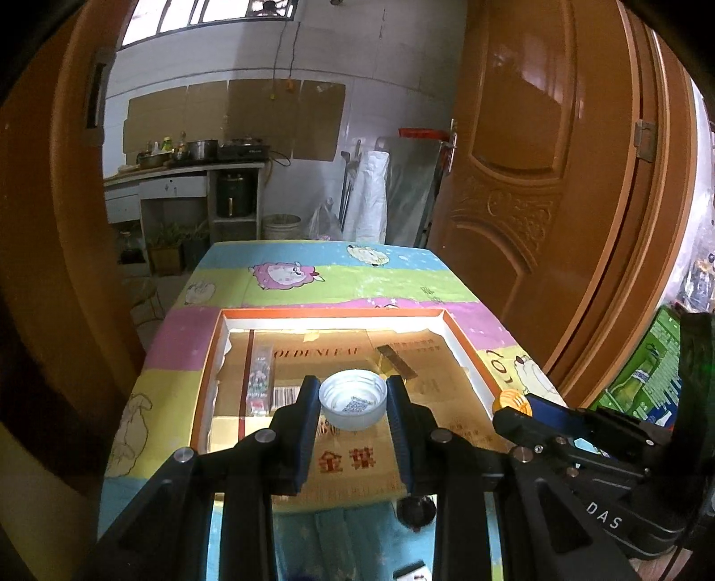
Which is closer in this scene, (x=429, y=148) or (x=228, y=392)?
(x=228, y=392)

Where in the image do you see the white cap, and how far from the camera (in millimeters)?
(353, 405), 116 millimeters

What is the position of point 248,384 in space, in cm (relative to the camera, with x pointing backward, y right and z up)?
(-23.2, -9.7, -6.5)

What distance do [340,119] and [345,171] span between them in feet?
1.435

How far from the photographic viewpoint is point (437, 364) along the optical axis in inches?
12.47

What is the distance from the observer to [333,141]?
1809 mm

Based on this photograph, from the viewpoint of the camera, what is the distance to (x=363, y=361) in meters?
0.308

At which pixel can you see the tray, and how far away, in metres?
[465,362], 0.317 metres

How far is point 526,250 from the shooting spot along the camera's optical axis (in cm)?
64.1

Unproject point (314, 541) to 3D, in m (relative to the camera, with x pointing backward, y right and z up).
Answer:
(-0.147, -0.029, -0.166)

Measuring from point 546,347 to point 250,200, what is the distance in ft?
5.571

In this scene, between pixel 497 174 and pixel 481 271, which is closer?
pixel 497 174

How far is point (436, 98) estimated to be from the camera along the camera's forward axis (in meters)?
1.711

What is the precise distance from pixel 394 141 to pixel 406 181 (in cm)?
47.1

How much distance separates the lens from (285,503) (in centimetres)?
16.8

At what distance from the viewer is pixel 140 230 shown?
1.389 m

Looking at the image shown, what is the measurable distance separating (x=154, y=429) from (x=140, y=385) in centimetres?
6.3

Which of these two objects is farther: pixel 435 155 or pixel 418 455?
pixel 435 155

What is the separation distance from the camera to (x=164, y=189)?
1.238 m
